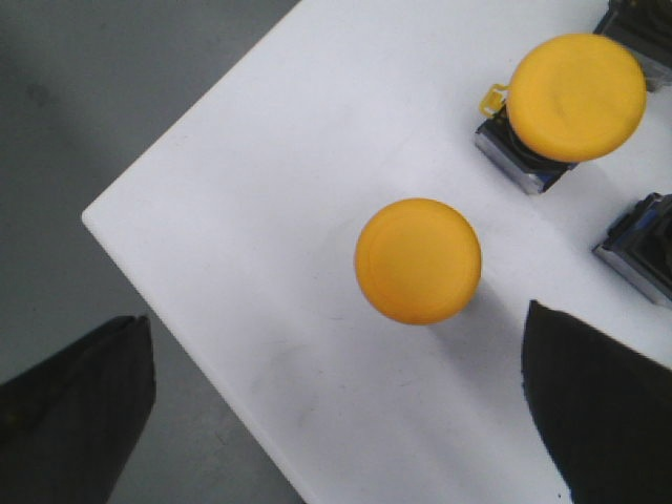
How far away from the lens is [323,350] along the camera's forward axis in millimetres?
231

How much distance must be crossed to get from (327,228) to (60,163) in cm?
103.9

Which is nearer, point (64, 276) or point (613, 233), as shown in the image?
point (613, 233)

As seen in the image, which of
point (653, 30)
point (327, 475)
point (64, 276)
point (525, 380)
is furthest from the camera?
point (64, 276)

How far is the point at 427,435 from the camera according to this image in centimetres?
22.1

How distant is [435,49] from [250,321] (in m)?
0.15

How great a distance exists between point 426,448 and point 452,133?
5.36 inches

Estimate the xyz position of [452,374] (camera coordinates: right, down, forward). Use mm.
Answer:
(49, 62, 221)

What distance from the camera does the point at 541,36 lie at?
22.5cm

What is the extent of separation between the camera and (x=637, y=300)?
0.697 ft

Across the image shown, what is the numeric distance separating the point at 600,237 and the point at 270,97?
0.515 feet

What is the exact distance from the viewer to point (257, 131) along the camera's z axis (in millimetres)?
241

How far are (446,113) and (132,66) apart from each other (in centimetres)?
102.0

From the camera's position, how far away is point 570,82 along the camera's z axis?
150 mm

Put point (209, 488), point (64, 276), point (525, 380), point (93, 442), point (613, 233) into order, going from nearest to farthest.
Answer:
point (93, 442)
point (525, 380)
point (613, 233)
point (209, 488)
point (64, 276)

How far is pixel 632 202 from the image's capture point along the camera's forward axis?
216 millimetres

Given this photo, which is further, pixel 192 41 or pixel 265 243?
pixel 192 41

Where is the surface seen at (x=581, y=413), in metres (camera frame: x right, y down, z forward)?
(0.038, 0.029, 0.082)

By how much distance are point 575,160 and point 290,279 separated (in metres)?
0.13

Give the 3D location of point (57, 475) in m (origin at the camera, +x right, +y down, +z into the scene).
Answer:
(-0.036, 0.032, 0.066)

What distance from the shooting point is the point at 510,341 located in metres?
0.22

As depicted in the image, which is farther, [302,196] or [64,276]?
[64,276]

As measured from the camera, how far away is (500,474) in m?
0.21
